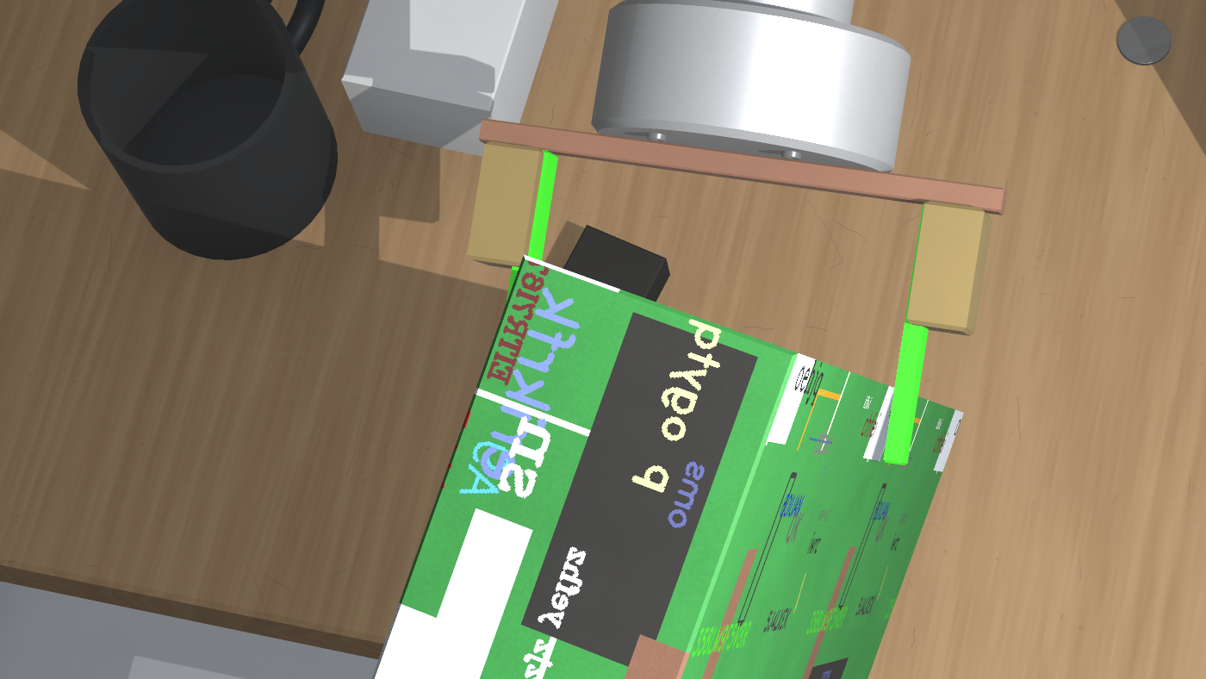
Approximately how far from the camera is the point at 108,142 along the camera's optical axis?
3.317ft

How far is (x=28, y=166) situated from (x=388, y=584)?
22.3 cm

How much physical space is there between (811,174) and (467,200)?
369 mm

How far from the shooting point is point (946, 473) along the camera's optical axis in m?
1.011

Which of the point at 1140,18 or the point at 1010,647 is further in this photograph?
the point at 1140,18

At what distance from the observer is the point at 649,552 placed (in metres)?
0.577

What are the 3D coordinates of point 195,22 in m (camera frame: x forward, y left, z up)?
(1.058, 0.150, 0.116)

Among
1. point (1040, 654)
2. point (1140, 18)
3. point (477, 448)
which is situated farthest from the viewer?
point (1140, 18)

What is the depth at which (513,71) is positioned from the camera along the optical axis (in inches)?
41.57

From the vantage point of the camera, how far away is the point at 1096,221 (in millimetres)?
1040

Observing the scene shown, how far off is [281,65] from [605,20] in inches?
4.86

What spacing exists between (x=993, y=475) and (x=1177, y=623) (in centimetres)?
8.1

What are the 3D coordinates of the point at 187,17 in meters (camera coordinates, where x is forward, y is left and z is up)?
(1.054, 0.152, 0.118)

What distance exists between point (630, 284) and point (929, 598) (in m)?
0.154

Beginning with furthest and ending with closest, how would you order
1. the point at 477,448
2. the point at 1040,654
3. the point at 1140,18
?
the point at 1140,18
the point at 1040,654
the point at 477,448

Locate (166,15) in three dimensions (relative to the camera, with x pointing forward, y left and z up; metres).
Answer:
(1.049, 0.159, 0.118)

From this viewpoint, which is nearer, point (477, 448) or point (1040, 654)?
point (477, 448)

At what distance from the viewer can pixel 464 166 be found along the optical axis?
42.41 inches

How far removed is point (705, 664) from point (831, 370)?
0.070 m

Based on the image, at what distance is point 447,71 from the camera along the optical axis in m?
1.042

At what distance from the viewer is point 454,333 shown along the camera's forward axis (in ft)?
3.453

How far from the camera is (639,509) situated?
578 millimetres
